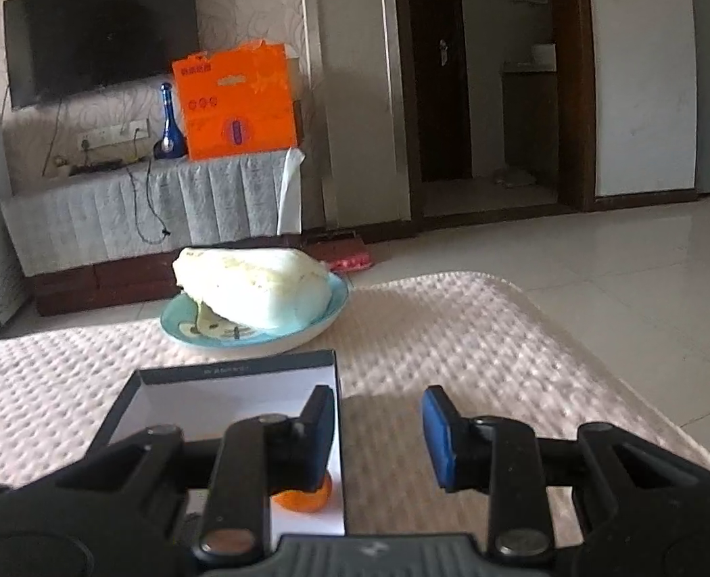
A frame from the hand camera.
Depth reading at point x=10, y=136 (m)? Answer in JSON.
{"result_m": 1.87}
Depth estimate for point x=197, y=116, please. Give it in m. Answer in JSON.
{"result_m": 1.66}
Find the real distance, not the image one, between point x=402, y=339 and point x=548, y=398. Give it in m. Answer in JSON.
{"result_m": 0.17}
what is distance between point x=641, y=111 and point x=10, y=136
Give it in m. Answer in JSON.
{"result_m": 3.24}
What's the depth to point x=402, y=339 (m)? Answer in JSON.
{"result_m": 0.49}
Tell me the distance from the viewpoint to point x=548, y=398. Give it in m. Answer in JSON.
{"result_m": 0.37}
